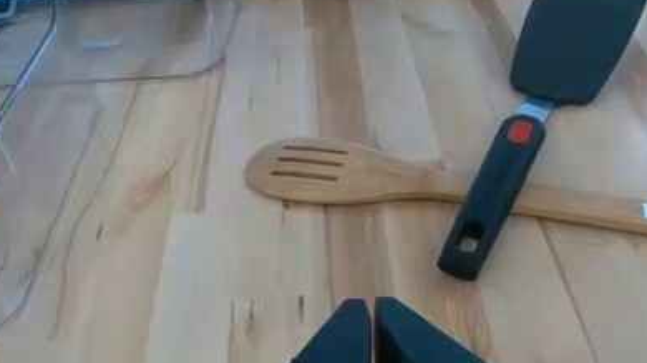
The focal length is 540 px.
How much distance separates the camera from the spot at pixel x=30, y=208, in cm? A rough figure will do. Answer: 36
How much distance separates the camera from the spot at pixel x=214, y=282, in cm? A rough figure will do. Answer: 30
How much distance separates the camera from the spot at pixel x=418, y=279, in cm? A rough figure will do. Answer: 29
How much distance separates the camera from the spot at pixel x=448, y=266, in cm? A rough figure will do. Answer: 28
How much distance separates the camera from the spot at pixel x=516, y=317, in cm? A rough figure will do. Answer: 26
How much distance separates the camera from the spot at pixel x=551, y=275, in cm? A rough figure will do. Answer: 28
